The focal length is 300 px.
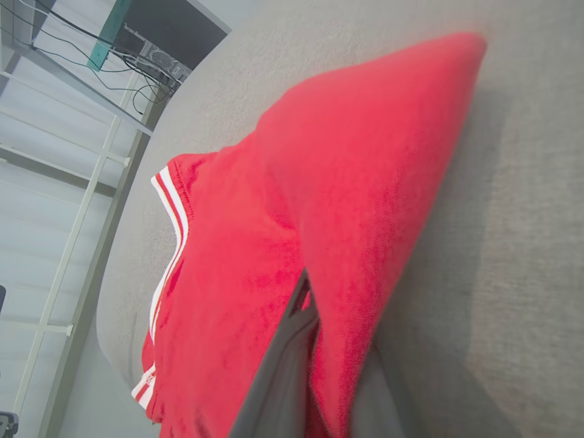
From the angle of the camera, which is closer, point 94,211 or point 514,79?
point 514,79

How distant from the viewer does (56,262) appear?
4.631 feet

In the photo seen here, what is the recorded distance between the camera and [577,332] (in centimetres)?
6.9

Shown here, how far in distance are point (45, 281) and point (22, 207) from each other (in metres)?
0.334

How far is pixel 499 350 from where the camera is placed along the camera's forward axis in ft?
0.267

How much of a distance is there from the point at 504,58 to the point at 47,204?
1.702 m

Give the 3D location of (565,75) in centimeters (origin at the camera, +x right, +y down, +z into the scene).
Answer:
(9.1, -4.8, 8.8)

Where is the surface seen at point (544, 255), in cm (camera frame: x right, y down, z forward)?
(7.4, 1.1, 7.9)

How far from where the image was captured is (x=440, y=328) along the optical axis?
95 mm

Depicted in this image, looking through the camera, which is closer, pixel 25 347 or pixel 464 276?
pixel 464 276

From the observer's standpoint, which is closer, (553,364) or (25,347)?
(553,364)

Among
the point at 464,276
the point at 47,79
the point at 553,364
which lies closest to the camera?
the point at 553,364

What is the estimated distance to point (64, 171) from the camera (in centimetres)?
139.6

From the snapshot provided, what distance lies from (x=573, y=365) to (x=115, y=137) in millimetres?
1744

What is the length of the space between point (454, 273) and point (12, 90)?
174.6cm

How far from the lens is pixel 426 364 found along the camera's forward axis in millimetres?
96

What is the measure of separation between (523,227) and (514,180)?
16mm

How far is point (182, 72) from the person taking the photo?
3.495 ft

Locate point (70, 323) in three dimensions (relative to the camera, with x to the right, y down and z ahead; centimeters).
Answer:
(-101.0, 48.1, 145.5)

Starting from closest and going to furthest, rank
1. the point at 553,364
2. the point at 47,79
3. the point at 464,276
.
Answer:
the point at 553,364, the point at 464,276, the point at 47,79

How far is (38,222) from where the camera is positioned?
4.465 ft

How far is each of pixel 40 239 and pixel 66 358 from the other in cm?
53.9

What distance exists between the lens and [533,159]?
0.289 feet
